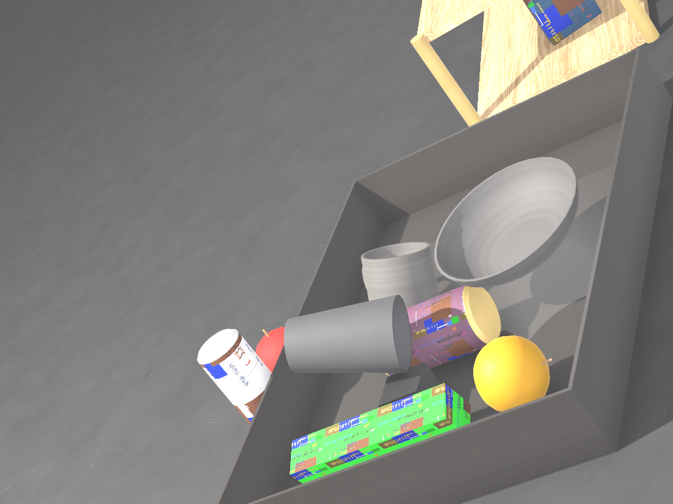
**Question:** Work out how far the can at (x=452, y=325) is from the camera's viewpoint.
[1] 5 feet
[2] 3 feet
**Answer:** [1] 5 feet

**Question:** Looking at this photo, what's the depth of the mug at (x=400, y=272)?
[1] 10 feet
[2] 6 feet
**Answer:** [2] 6 feet

**Question:** Guess how far the point at (x=477, y=360) is from the lens.
[1] 10 feet
[2] 5 feet
**Answer:** [2] 5 feet

**Question:** For this image, determine the depth of the bowl at (x=508, y=223).
[1] 6 feet
[2] 11 feet
[3] 21 feet
[4] 40 feet
**Answer:** [1] 6 feet

